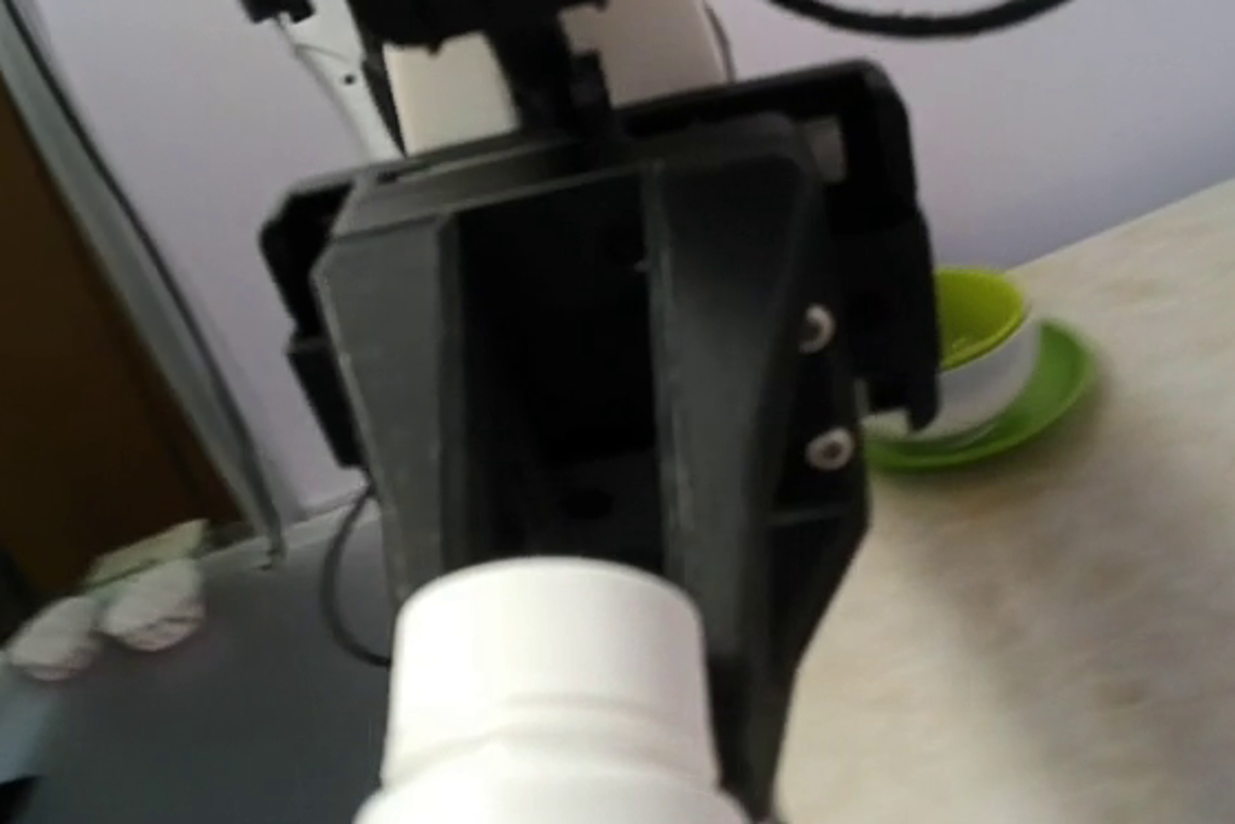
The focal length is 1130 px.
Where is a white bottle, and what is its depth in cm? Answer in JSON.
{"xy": [549, 694], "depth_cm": 8.6}
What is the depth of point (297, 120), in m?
0.738
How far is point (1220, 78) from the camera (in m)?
0.751
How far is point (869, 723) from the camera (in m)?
0.437
